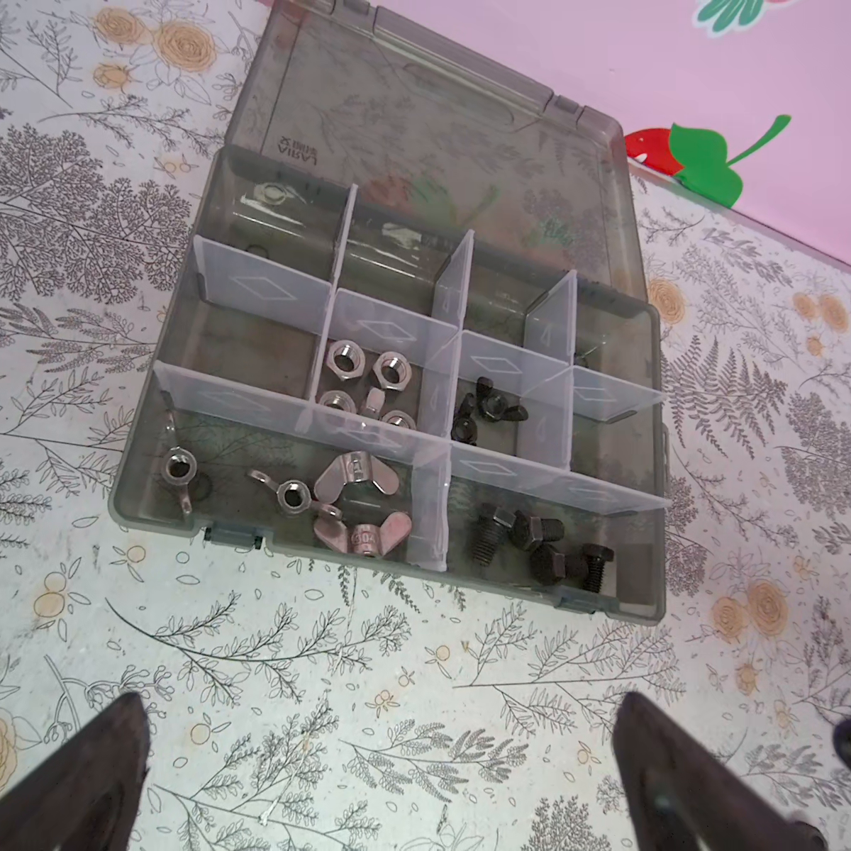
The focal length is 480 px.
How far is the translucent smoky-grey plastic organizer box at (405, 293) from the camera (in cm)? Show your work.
True size ≈ 30.2 cm
Opposite edges: (186, 252), (658, 341)
Size in pixels = √((658 − 186)² + (341 − 252)²) = 480 px
Depth = focal length × true size / size in pixels = 480 × 30.2 / 480 = 30.2 cm
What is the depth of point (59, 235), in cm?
27.3
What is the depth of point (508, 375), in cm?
30.7
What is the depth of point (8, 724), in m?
0.22
